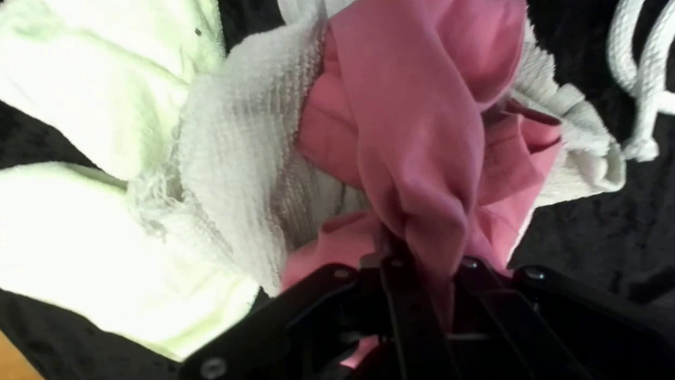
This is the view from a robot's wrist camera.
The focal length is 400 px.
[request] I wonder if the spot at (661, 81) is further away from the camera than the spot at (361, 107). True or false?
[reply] True
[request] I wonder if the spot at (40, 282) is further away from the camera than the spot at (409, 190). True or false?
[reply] True
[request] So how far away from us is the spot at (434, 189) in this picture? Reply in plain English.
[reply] The z-distance from the camera to the spot at (434, 189) is 116 millimetres.
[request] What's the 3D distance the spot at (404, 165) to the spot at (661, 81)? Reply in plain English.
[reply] The distance of the spot at (404, 165) from the spot at (661, 81) is about 251 millimetres.
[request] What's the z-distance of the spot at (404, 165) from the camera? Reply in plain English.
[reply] The z-distance from the camera to the spot at (404, 165) is 115 millimetres.
